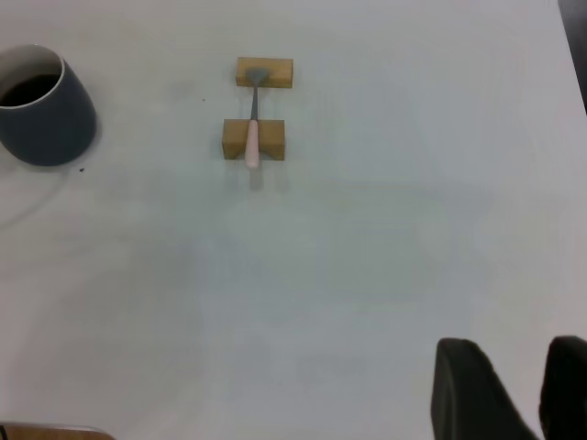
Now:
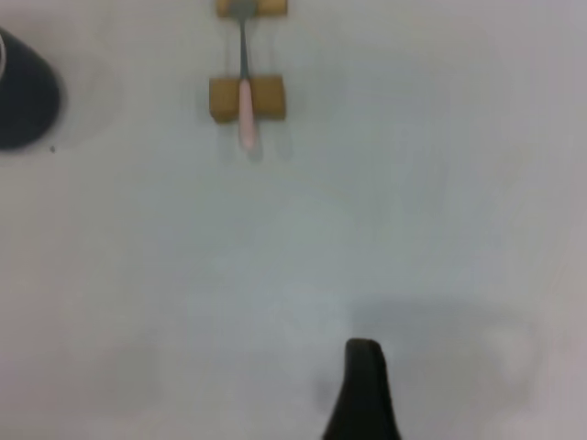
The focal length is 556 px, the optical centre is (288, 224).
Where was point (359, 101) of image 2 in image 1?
[347, 151]
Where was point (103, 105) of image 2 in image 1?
[131, 140]
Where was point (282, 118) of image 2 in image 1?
[282, 159]
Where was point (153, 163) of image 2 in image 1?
[168, 185]
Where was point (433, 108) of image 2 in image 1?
[409, 160]
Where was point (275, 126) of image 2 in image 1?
[275, 166]
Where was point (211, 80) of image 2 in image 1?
[225, 120]
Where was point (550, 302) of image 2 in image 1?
[515, 317]
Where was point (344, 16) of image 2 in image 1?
[337, 92]
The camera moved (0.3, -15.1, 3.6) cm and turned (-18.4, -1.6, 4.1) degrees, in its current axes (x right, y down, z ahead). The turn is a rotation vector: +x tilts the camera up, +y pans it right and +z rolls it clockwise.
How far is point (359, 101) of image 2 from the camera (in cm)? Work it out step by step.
Match in image 1: (347, 151)
Lens distortion: small
With the camera's turn undone = (347, 151) rotated by (18.4, 1.6, -4.1) degrees = (357, -52)
Disparity in y = -52 - 101 = -153 px
Pixels from centre = -52 - 224 = -276 px
Depth = (focal length * move down - pixels from centre * move ahead) / disparity = (556 * (-15.1) - (-276) * 3.6) / (-153) = (-8395.6 - (-993.6)) / (-153) = -7402 / (-153) = 48.4 cm
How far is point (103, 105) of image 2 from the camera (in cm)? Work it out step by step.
Match in image 1: (131, 140)
Lens distortion: small
With the camera's turn undone = (131, 140) rotated by (18.4, 1.6, -4.1) degrees = (119, -45)
Disparity in y = -45 - 105 = -150 px
Pixels from centre = -45 - 224 = -269 px
Depth = (focal length * move down - pixels from centre * move ahead) / disparity = (556 * (-15.1) - (-269) * 3.6) / (-150) = (-8395.6 - (-968.4)) / (-150) = -7427.2 / (-150) = 49.5 cm
